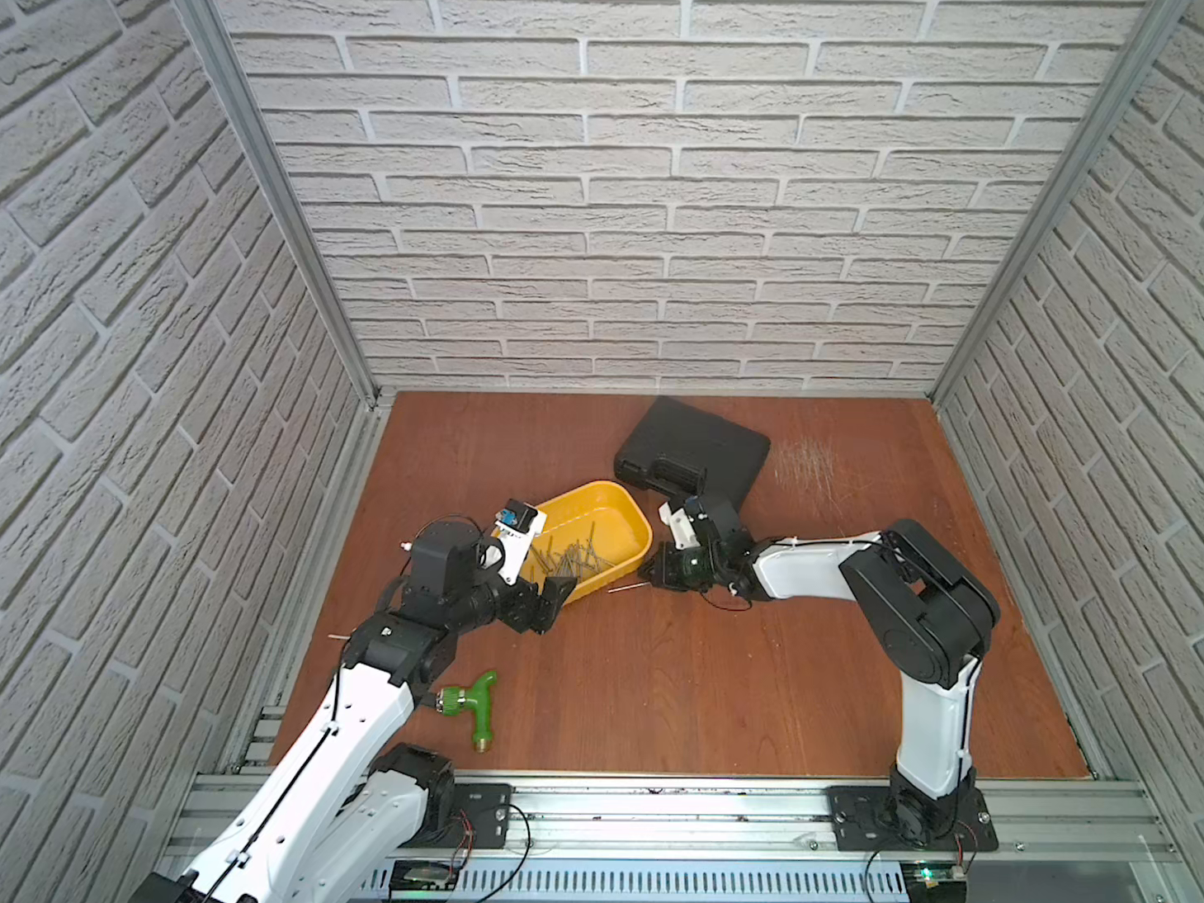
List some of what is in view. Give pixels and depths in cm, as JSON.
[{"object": "black plastic tool case", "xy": [679, 450], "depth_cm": 108.6}]
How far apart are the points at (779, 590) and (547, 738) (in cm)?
38.5
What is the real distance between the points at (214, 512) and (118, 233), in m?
0.354
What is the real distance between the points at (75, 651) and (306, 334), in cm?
59.8
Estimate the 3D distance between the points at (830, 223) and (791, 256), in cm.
7.9
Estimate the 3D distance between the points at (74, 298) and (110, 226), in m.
0.093
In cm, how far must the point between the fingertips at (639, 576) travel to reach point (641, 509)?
10.8
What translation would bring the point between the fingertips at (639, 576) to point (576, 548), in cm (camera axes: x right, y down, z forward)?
-10.4, -4.1, 2.5
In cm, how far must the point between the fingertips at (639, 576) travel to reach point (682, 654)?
13.8
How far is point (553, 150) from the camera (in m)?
0.890
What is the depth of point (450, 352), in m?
1.192
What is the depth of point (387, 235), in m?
1.003
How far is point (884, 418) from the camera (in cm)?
120.9
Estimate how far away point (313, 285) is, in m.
1.033
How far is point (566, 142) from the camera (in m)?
0.880
